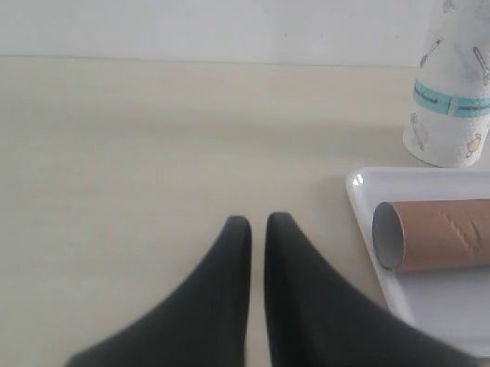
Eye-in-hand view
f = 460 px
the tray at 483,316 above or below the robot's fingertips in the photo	Below
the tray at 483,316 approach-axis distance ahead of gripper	0.16 m
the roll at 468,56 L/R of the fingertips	Right
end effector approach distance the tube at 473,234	0.18 m
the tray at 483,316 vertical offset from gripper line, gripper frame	0.15 m down
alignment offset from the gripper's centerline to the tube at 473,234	0.15 m right; 0.10 m down
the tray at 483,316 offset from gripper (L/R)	0.15 m right
